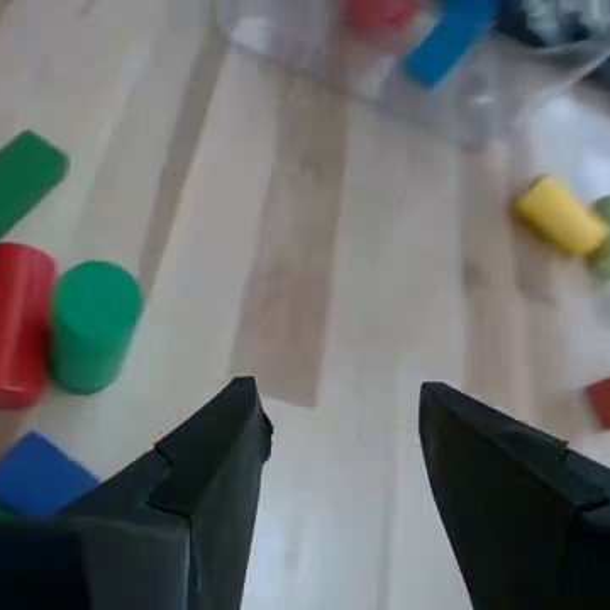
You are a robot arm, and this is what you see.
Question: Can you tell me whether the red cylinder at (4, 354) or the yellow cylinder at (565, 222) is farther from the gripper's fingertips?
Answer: The yellow cylinder.

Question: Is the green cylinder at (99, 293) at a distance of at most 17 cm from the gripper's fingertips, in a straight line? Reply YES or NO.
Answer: YES.

